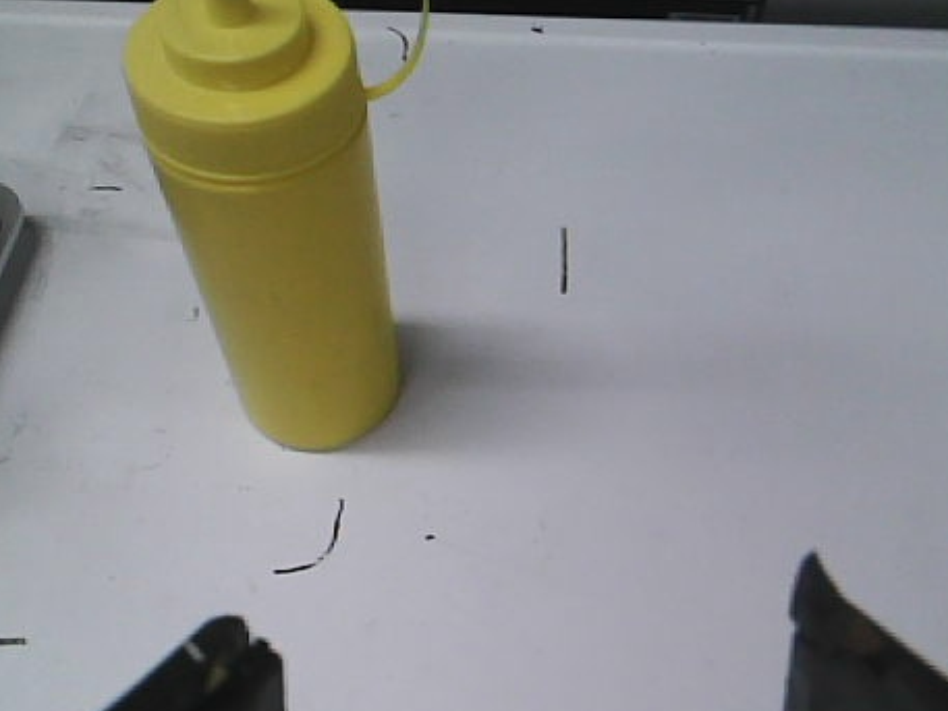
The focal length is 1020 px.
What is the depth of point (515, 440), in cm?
39.9
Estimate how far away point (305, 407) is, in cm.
36.8
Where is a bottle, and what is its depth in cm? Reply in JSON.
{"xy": [245, 83], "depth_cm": 25.9}
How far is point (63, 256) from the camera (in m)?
0.444
